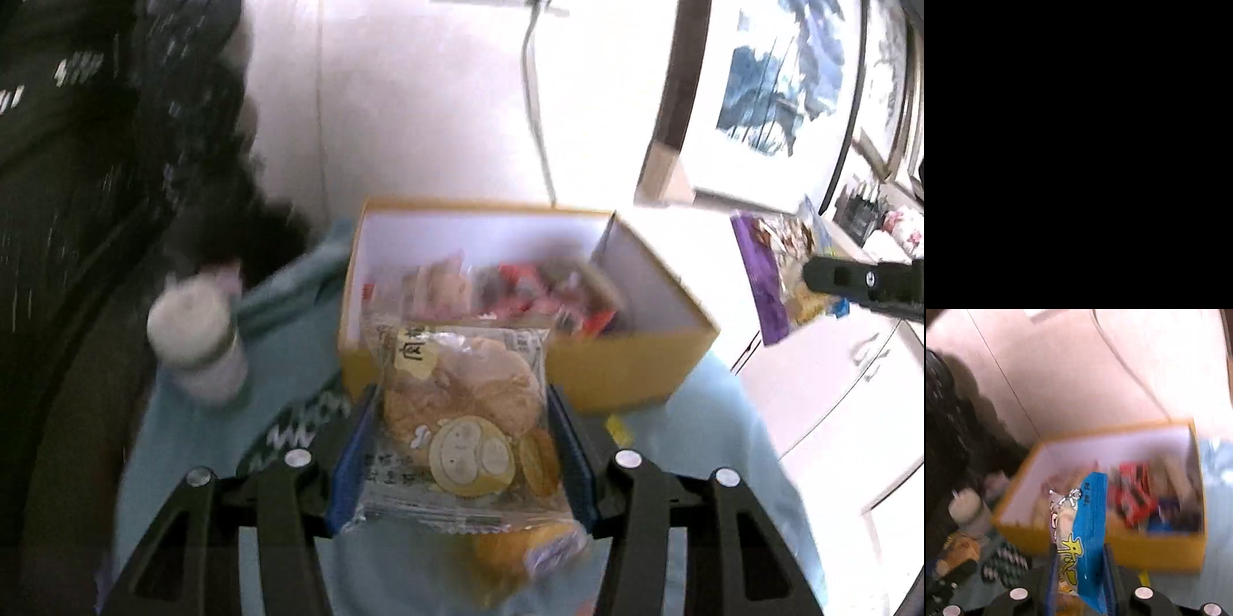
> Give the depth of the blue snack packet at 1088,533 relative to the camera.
109 mm
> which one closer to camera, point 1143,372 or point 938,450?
point 1143,372
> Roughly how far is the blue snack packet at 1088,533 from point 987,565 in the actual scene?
434 mm
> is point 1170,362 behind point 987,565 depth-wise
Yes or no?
no
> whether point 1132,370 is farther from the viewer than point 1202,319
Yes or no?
yes
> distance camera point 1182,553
233 mm
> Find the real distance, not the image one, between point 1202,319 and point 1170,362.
111 mm
